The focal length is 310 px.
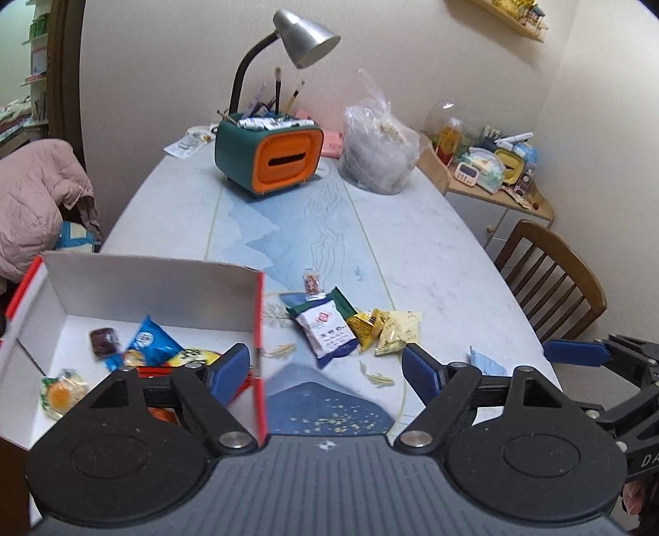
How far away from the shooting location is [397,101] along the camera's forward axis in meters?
0.943

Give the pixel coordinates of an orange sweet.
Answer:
(62, 394)

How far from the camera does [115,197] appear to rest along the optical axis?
3.319ft

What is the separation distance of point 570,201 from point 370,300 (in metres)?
1.062

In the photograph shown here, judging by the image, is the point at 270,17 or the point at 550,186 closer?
the point at 270,17

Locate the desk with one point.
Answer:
(433, 256)

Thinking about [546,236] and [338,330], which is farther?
[546,236]

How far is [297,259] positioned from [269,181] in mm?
193

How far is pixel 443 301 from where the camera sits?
0.501 metres

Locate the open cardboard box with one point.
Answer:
(260, 330)

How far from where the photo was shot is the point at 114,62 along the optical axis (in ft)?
2.152

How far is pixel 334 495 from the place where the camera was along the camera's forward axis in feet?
0.140

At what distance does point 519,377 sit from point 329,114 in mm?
1054

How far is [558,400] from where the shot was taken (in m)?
0.060

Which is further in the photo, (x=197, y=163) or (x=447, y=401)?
(x=197, y=163)

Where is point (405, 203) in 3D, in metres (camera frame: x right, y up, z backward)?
(0.196, 0.176, -0.736)

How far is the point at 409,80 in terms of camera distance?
0.889 meters

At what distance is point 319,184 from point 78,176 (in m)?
0.763

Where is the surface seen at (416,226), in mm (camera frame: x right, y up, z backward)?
(203, 109, -667)

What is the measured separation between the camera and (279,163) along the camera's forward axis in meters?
0.570
